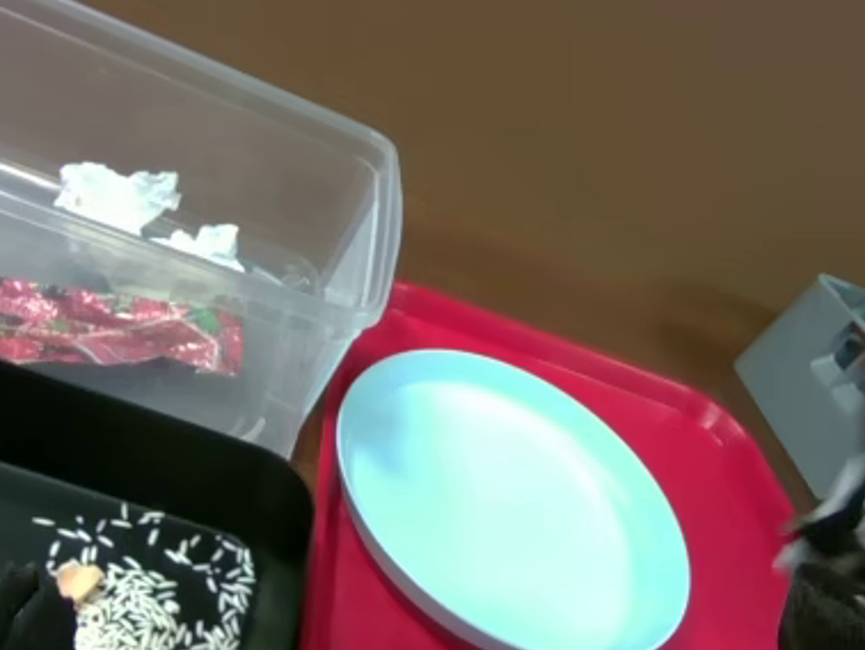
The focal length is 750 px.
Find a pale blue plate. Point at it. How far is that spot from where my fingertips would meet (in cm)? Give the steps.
Where the fingertips would meet: pixel (418, 604), depth: about 9.5 cm
Pale blue plate: pixel (513, 518), depth: about 36.1 cm
Forward = object depth - fingertip depth = 36.1 - 9.5 = 26.6 cm
Right of the fingertips: about 4.3 cm
Down from the fingertips: about 5.2 cm
Distance = sqrt(forward^2 + right^2 + down^2) = sqrt(26.6^2 + 4.3^2 + 5.2^2) = 27.4 cm
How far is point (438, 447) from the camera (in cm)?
37.9
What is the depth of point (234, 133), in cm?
38.9
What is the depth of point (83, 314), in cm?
25.1
